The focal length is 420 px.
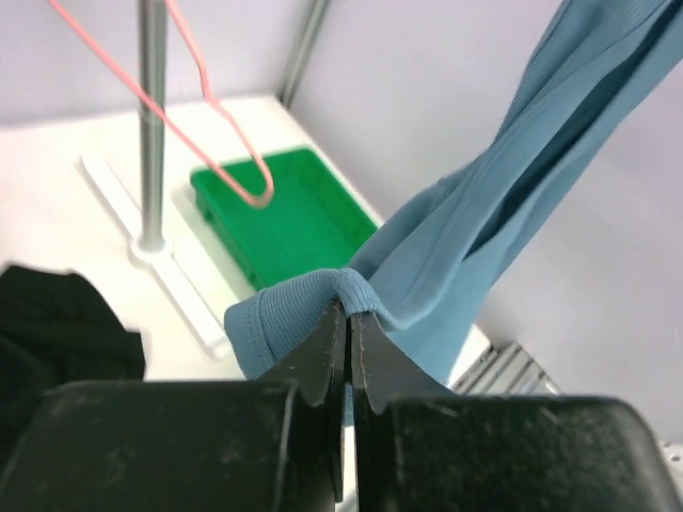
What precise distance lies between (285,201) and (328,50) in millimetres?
341

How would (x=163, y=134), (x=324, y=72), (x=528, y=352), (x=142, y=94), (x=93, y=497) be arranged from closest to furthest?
(x=93, y=497) < (x=142, y=94) < (x=163, y=134) < (x=528, y=352) < (x=324, y=72)

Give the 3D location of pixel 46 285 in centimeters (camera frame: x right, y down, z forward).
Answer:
(-36.6, 3.5, 50.2)

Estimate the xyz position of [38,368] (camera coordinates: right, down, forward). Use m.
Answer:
(-0.320, 0.116, 0.428)

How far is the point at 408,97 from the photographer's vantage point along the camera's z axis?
2.507 feet

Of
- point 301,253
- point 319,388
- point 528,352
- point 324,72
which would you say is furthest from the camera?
point 324,72

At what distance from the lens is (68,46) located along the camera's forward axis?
59.2cm

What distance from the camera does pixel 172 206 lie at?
0.655 m

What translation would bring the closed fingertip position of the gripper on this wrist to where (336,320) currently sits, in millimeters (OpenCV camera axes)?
(-4, -1, -30)

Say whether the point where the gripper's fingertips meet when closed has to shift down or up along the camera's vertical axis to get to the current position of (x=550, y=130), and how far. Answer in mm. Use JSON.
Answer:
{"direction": "up", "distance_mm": 75}

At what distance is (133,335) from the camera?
1.620 ft

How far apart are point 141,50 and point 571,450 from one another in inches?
16.09

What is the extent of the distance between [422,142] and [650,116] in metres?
0.353

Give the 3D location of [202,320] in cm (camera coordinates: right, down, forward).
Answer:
(-19.1, 8.4, 54.9)

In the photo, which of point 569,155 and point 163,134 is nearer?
point 569,155

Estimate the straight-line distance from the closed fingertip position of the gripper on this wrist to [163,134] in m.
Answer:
0.357

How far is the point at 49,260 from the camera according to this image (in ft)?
1.738

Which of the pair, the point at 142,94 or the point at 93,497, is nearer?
the point at 93,497

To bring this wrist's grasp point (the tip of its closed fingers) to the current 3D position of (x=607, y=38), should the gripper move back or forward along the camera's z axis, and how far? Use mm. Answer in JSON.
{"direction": "forward", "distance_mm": 29}

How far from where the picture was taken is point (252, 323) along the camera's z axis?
0.160m

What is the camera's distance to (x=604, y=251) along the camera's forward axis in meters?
0.631

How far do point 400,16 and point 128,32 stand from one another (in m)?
0.442

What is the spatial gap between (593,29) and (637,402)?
2.332ft

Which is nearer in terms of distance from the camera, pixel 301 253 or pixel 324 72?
pixel 301 253

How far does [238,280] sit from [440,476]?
62.4 cm

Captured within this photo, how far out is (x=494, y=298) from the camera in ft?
2.607

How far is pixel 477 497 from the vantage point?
2.9 cm
